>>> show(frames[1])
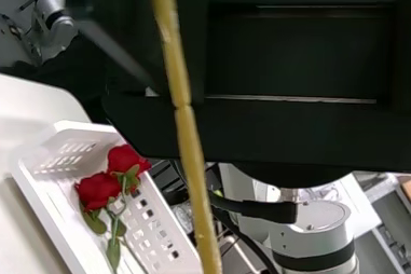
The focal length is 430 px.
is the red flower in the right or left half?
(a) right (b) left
(b)
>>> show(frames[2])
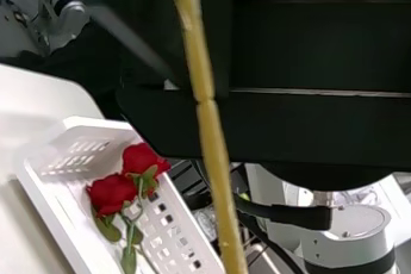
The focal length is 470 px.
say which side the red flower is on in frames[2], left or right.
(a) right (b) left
(b)
